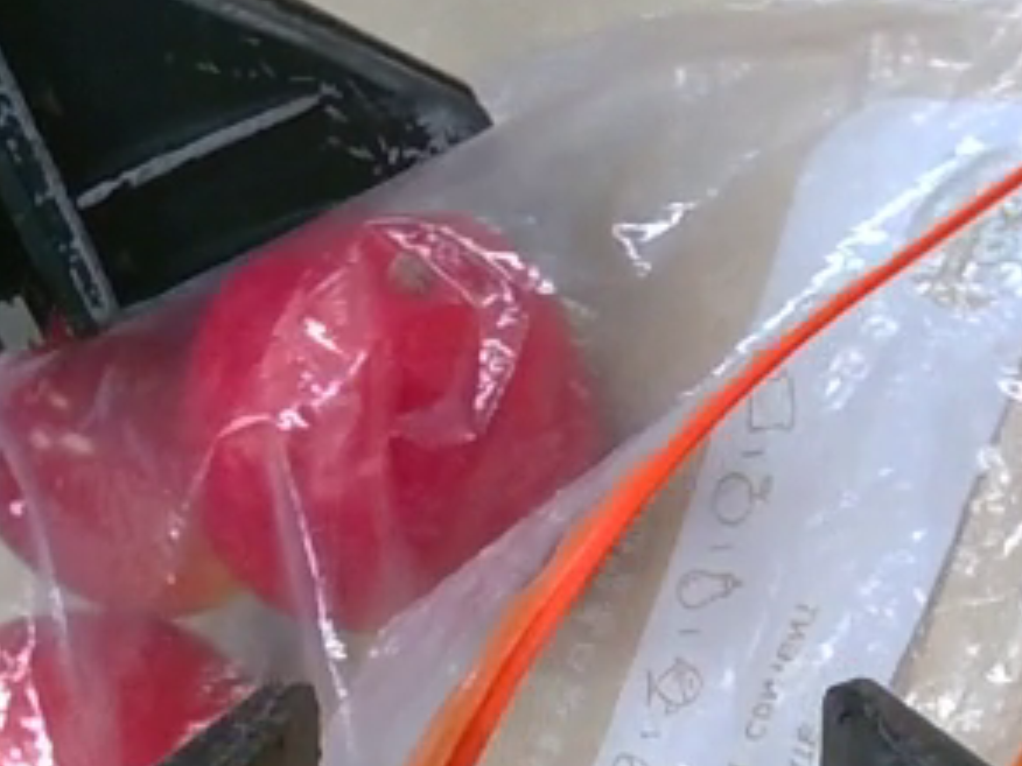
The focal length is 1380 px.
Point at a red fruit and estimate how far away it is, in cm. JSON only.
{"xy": [390, 403], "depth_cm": 22.0}
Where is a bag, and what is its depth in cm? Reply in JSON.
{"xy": [600, 442], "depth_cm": 24.5}
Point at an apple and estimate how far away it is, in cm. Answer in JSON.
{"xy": [85, 466], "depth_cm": 25.8}
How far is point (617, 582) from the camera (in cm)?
25.2
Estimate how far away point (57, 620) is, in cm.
27.0
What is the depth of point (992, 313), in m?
0.21
